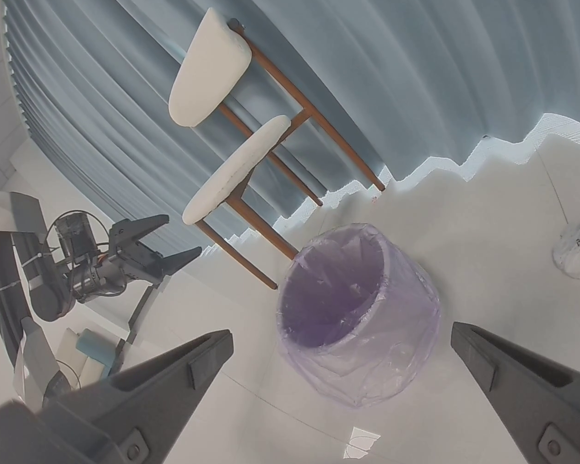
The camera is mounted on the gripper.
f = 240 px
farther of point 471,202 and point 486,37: Point 471,202
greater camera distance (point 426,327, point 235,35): Point 235,35
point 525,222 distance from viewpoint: 13.4 in
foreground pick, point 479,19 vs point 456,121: Point 479,19
